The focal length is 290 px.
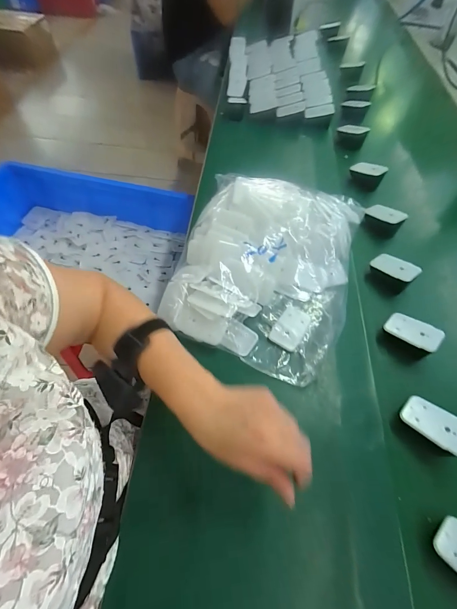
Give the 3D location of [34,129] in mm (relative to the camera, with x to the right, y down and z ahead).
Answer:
(-1214, -1099, 1809)

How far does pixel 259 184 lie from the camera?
478 millimetres

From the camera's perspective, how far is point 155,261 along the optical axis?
30.96 inches

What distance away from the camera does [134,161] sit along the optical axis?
1.787m

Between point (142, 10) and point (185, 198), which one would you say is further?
point (142, 10)

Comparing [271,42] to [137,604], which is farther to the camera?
[271,42]

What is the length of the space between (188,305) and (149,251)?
1.461 ft

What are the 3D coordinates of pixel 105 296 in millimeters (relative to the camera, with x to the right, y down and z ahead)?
(-138, -9, 322)

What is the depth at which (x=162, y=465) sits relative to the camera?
40.0 centimetres

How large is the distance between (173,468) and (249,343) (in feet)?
0.664

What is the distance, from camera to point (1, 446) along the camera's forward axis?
0.552 feet

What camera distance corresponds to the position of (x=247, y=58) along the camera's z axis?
0.833m

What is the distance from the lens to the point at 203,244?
0.454 m

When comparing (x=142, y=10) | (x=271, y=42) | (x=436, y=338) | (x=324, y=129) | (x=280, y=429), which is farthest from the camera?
(x=142, y=10)

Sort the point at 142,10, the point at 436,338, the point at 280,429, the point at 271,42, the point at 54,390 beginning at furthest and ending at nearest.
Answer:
the point at 142,10 → the point at 271,42 → the point at 436,338 → the point at 280,429 → the point at 54,390

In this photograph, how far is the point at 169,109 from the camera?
173.7 cm

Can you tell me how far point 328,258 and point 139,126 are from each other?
1967 mm

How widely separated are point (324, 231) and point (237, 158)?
437 millimetres

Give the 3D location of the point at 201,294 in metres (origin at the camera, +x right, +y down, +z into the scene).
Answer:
(-0.039, -0.014, 0.412)

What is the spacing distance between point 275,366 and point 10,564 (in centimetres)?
30.8

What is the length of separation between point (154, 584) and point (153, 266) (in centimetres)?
63.1

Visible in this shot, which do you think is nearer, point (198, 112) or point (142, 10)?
point (198, 112)

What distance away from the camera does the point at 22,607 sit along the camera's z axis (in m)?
0.159
